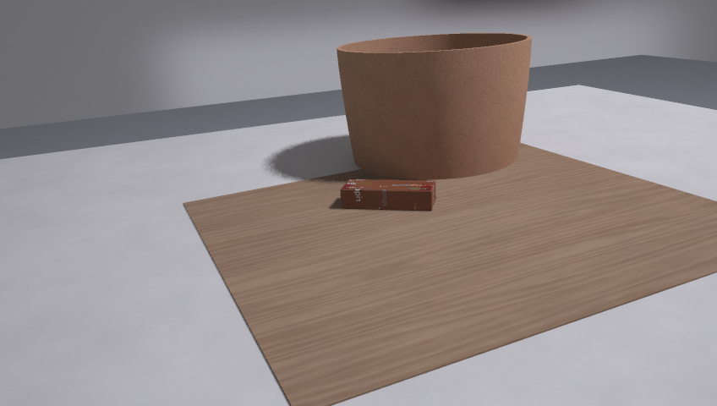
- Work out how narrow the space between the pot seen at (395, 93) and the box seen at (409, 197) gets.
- 56 mm
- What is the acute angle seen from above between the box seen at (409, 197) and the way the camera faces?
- 75°
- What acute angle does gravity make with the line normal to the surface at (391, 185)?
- 1°
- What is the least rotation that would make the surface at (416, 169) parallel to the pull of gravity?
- 7°
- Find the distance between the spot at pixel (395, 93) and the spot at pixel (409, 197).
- 115 mm
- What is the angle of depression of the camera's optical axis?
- 20°
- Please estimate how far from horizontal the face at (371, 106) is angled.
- 85°
